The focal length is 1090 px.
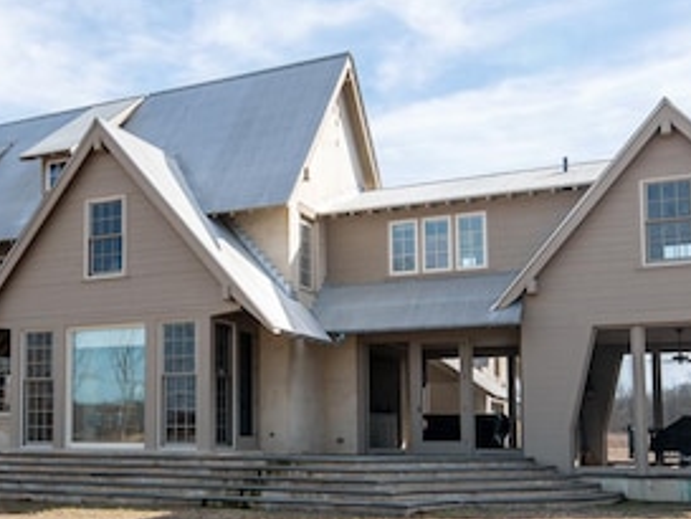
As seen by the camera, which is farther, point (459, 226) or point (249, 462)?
point (459, 226)

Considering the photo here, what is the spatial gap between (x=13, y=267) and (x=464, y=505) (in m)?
10.2

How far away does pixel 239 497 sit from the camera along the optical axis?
17.4 meters

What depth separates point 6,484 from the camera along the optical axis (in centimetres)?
1913

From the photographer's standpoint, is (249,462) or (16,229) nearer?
(249,462)

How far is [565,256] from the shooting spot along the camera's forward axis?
20.4m

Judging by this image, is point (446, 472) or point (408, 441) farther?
point (408, 441)

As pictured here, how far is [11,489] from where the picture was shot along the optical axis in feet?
62.1

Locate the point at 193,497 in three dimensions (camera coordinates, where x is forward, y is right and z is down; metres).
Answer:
(17.65, -2.50, 3.91)

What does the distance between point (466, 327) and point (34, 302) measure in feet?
28.4

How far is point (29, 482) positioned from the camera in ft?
62.8

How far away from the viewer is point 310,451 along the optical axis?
73.1ft

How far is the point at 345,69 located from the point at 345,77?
0.25 metres

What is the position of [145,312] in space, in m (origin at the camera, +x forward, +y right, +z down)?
(20.61, -3.85, 1.02)

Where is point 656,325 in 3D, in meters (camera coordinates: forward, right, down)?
(20.18, 5.44, 1.18)

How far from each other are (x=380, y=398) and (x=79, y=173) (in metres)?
8.86

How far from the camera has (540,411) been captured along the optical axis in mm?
20170

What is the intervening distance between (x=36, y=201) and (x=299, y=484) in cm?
1103

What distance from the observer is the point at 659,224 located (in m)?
20.0

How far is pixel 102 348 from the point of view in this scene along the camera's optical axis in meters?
21.0

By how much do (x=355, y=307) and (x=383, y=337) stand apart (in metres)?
0.85
